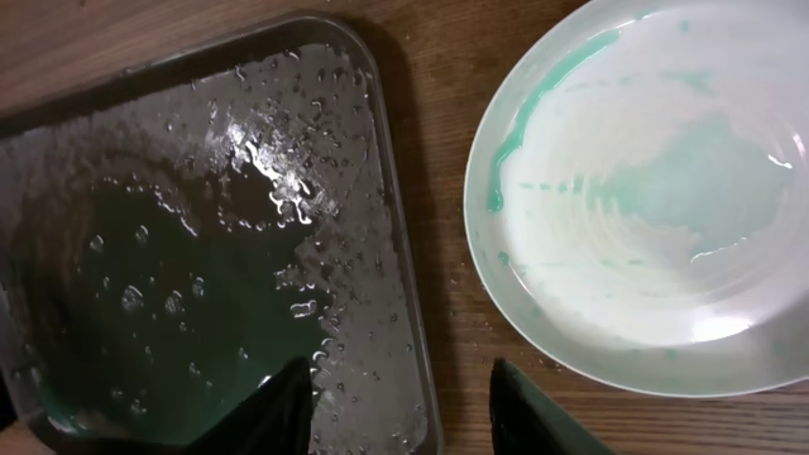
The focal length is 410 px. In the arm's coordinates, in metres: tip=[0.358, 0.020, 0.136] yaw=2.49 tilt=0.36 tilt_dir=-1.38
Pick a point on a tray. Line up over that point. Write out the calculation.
Tray: at (220, 147)
Where the gripper would land: (465, 251)
Error right in the picture ≈ -0.164 m
Error up in the picture ≈ 0.051 m
Picture right, in the arm's axes = (cos(yaw), sin(yaw)) = (cos(2.49), sin(2.49)) = (-0.795, 0.606)
Picture up, in the arm's axes = (-sin(yaw), cos(yaw)) = (-0.606, -0.795)
Move = error right × picture right + error up × picture up = -0.164 × (-0.795, 0.606) + 0.051 × (-0.606, -0.795) = (0.099, -0.140) m
New position = tip + move = (0.358, 0.020) + (0.099, -0.140) = (0.457, -0.120) m
Length of the move = √(0.099² + (-0.140)²) = 0.171 m
Lined up before the move (within 0.02 m)? 0.171 ≥ 0.02, so no
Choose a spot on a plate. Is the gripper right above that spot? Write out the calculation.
Plate: at (636, 190)
Where the gripper would land: (465, 251)
Error right in the picture ≈ 0.080 m
Error up in the picture ≈ 0.032 m
Picture right, in the arm's axes = (cos(yaw), sin(yaw)) = (cos(2.49), sin(2.49)) = (-0.795, 0.606)
Picture up, in the arm's axes = (-sin(yaw), cos(yaw)) = (-0.606, -0.795)
Move = error right × picture right + error up × picture up = 0.080 × (-0.795, 0.606) + 0.032 × (-0.606, -0.795) = (-0.083, 0.023) m
New position = tip + move = (0.358, 0.020) + (-0.083, 0.023) = (0.275, 0.043) m
Length of the move = √((-0.083)² + 0.023²) = 0.086 m
Lined up (within 0.02 m)? 0.086 ≥ 0.02, so no
